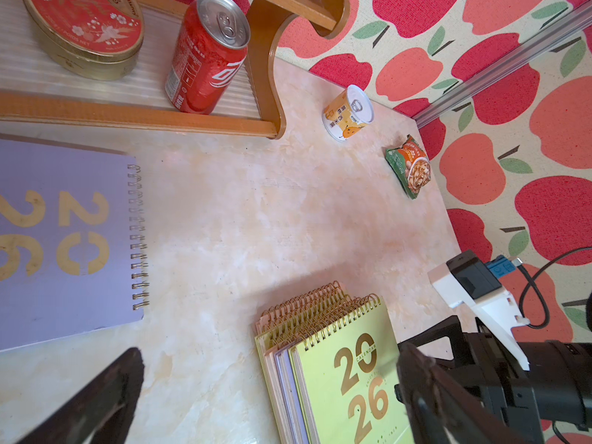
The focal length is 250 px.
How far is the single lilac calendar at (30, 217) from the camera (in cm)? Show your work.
Real size ~ 14.8 cm
Opposite edges: (30, 142), (30, 344)
Size in the image = 344 - 142 = 202 px
Depth = focal length * real size / size in the image = 250 * 14.8 / 202 = 18.3 cm
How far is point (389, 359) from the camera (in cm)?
28.7
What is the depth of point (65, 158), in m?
0.22
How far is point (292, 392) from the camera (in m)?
0.23
